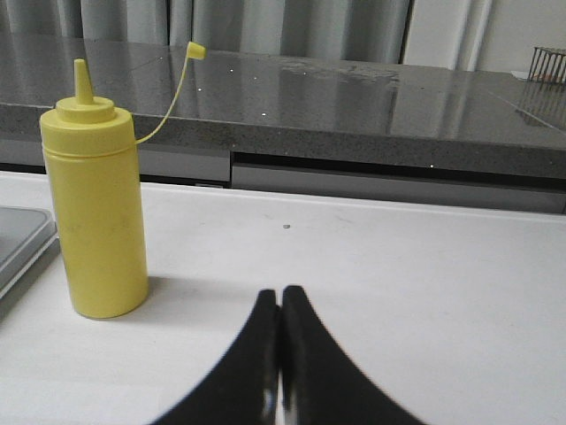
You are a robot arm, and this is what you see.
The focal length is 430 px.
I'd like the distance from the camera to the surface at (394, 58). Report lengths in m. It's 1.094 m away.
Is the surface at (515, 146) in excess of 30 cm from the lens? yes
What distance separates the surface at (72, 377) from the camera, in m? Roughly 0.307 m from the viewpoint.
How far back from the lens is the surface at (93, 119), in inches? It's 11.9 in away.
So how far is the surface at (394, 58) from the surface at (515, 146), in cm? ~62.5 cm
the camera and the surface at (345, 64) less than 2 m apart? yes
